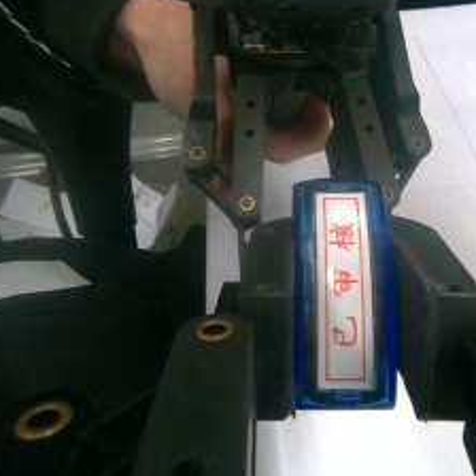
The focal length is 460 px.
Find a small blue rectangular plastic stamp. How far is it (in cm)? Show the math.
Position in the image: (345, 300)
Edge pixels: (345, 181), (345, 406)
Size in pixels = 406 − 181 = 225 px
Actual size ≈ 4.7 cm
Distance = focal length × actual size / size in pixels = 460 × 4.7 / 225 = 9.6 cm
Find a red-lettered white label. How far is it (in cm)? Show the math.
Position in the image: (341, 219)
Edge pixels: (346, 194), (346, 387)
Size in pixels = 387 − 194 = 193 px
Actual size ≈ 4.0 cm
Distance = focal length × actual size / size in pixels = 460 × 4.0 / 193 = 9.5 cm
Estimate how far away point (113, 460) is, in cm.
6.1
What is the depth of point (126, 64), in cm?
25.3
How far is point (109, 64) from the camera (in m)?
0.257
